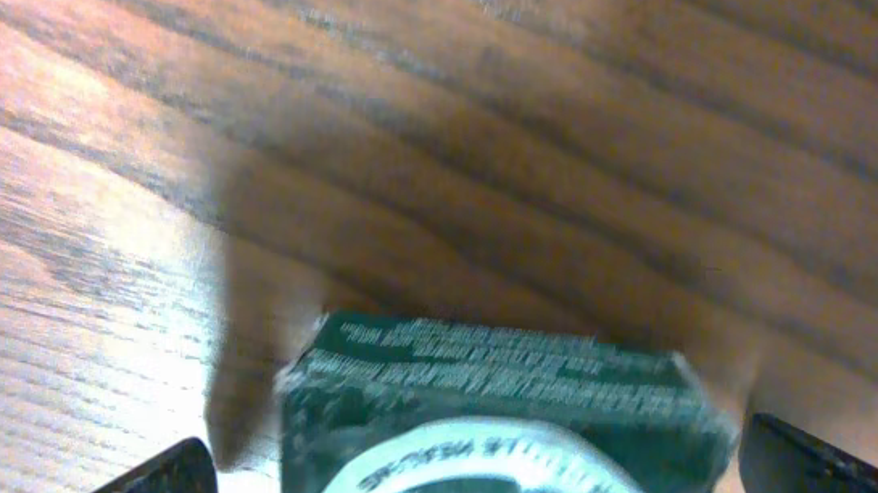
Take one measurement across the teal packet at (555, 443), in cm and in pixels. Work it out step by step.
True size ≈ 6.5 cm
Opposite edges: (282, 443), (733, 443)
Size in the image = 733 - 282 = 451 px
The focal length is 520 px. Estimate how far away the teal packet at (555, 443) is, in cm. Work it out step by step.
Distance from the camera = focal length * true size / size in the image = 520 * 6.5 / 451 = 7.5 cm
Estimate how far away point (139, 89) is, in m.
0.081
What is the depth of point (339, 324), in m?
0.087
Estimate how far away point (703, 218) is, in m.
0.087
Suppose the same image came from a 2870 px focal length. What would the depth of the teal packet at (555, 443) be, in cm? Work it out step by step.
Distance from the camera = focal length * true size / size in the image = 2870 * 6.5 / 451 = 41.4 cm
